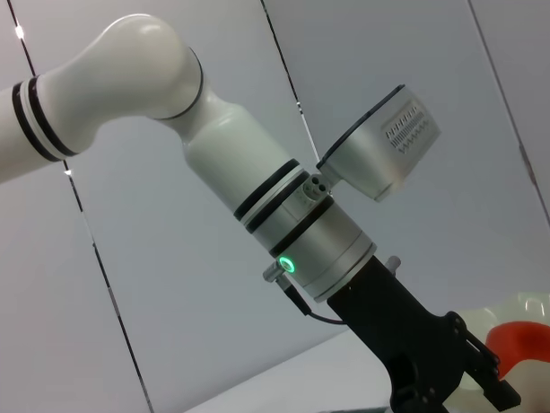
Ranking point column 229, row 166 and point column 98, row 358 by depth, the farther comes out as point column 98, row 358.
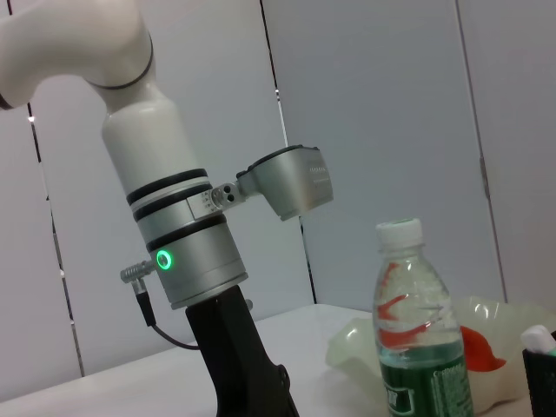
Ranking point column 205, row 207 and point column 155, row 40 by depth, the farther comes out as point column 155, row 40.
